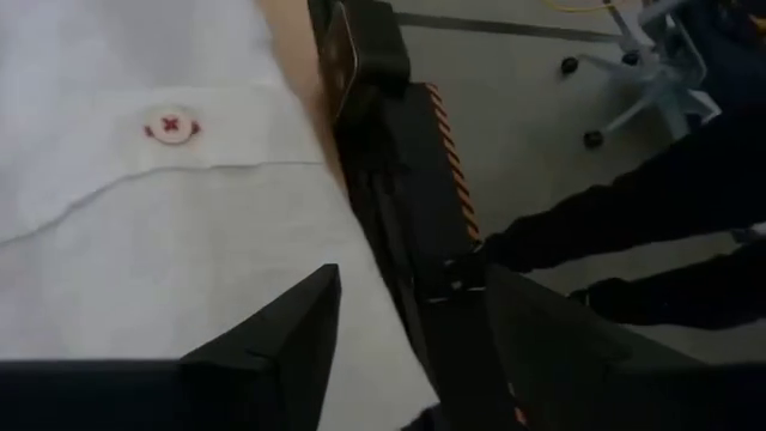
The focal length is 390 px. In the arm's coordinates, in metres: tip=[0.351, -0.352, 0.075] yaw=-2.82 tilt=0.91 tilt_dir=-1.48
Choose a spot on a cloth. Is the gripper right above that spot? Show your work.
Cloth: at (160, 235)
Going straight down, the gripper lands at: (369, 336)
Error right in the image ≈ -0.088 m
Error up in the image ≈ 0.034 m
Image right, in the arm's axes = (cos(yaw), sin(yaw)) = (cos(-2.82), sin(-2.82)) = (-0.949, -0.316)
Image up, in the arm's axes = (-sin(yaw), cos(yaw)) = (0.316, -0.949)
Move = error right × image right + error up × image up = -0.088 × (-0.949, -0.316) + 0.034 × (0.316, -0.949) = (0.094, -0.004) m
Target = tip + move = (0.351, -0.352) + (0.094, -0.004) = (0.445, -0.356) m
Length of the move = √(0.094² + (-0.004)²) = 0.094 m
Lined up (within 0.02 m)? 0.094 ≥ 0.02, so no
